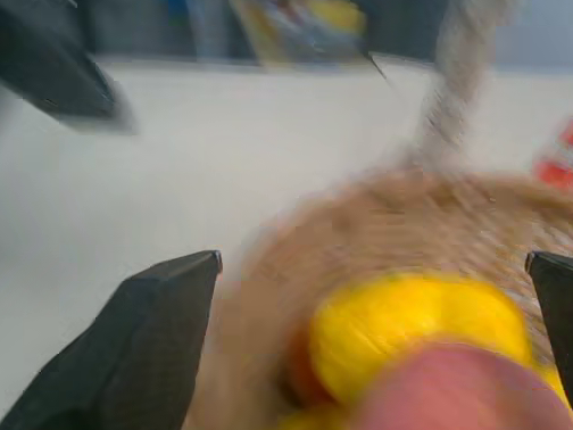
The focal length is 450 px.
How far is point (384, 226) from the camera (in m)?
0.20
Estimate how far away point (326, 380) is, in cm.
15.3
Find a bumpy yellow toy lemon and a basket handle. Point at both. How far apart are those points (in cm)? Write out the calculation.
Bumpy yellow toy lemon: at (368, 323), depth: about 15.8 cm
Basket handle: at (482, 1), depth: about 15.1 cm
Gap in the image plane: about 11.7 cm
Depth gap = 15.8 - 15.1 = 0.7 cm
Distance = sqrt(gap in the image plane^2 + depth gap^2) = sqrt(11.7^2 + 0.7^2) = 11.7 cm
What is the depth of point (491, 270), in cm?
22.5
